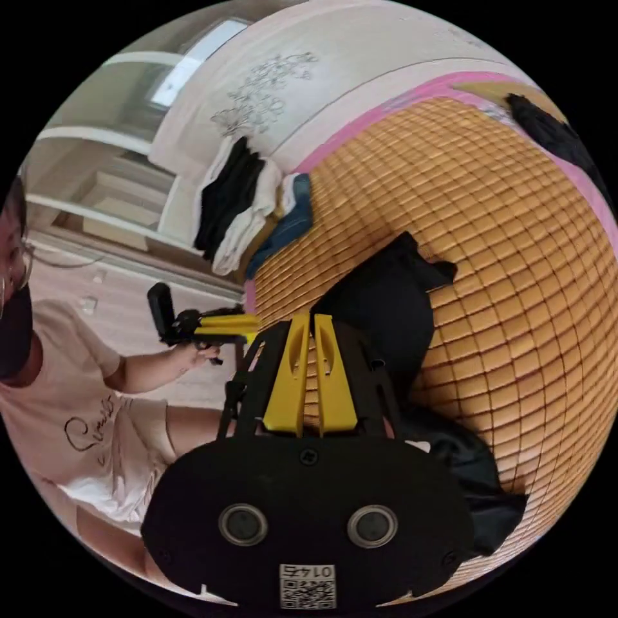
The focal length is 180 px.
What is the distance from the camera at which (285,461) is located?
43mm

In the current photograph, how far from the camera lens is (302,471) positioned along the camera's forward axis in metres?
0.040
